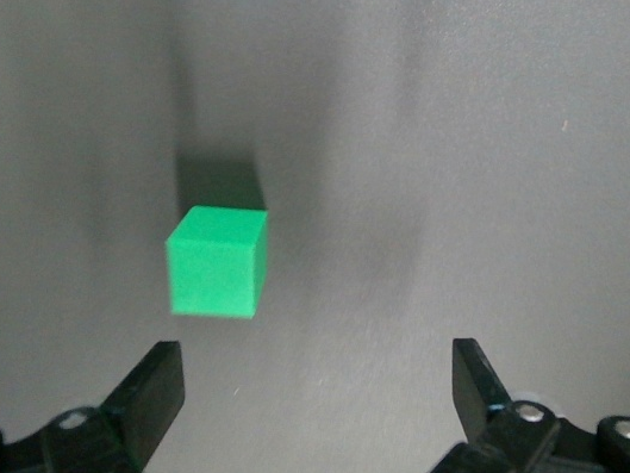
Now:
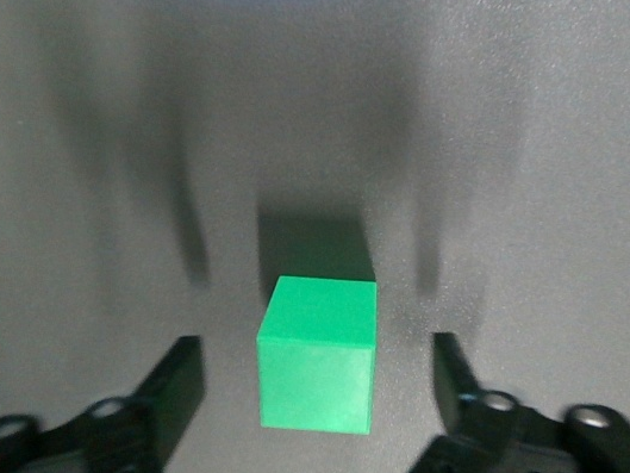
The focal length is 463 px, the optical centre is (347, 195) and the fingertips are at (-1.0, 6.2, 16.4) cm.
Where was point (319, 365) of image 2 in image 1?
[214, 261]
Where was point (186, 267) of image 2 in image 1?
[118, 197]
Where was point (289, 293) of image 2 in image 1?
[198, 216]
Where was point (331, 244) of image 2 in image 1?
[234, 182]
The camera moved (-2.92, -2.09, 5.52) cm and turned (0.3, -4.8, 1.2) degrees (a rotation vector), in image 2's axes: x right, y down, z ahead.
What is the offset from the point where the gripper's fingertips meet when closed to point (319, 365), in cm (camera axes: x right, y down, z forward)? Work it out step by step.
In image 1: (214, 261)
Lens distortion: small
Without the rotation = (214, 261) rotated by (-0.3, 4.8, -1.2) degrees = (256, 264)
Parallax in y = 264 - 365 = -101 px
Pixels from centre = 264 - 195 = 69 px
Depth = (focal length · move down - pixels from centre · move ahead) / parallax = (463 · (-2.09) - 69 · 5.52) / (-101) = (-967.67 - 380.88) / (-101) = -1348.55 / (-101) = 13.4 cm
Right of the camera = (x - centre x) · depth / focal length = (319 - 347) · 13.4 / 463 = -0.8 cm
Down from the camera = (y - centre y) · depth / focal length = (365 - 195) · 13.4 / 463 = 4.9 cm
From the fingertips = (right, down, depth) - fingertips = (-0.8, 4.9, 13.4) - (-1.0, 6.2, 16.4) = (0.2, -1.3, -3.0) cm
Between the fingers? maybe
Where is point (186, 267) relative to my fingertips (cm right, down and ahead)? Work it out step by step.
In image 1: (118, 197)
Lens distortion: small
Without the rotation = (118, 197) rotated by (-0.3, 4.8, -1.2) degrees = (165, 204)
Parallax in y = 204 - 267 = -63 px
Pixels from centre = 204 - 195 = 9 px
Depth = (focal length · move down - pixels from centre · move ahead) / parallax = (463 · (-2.09) - 9 · 5.52) / (-63) = (-967.67 - 49.68) / (-63) = -1017.35 / (-63) = 16.1 cm
Right of the camera = (x - centre x) · depth / focal length = (186 - 347) · 16.1 / 463 = -5.6 cm
Down from the camera = (y - centre y) · depth / focal length = (267 - 195) · 16.1 / 463 = 2.5 cm
From the fingertips = (right, down, depth) - fingertips = (-5.6, 2.5, 16.1) - (-1.0, 6.2, 16.4) = (-4.6, -3.7, -0.3) cm
Between the fingers? no
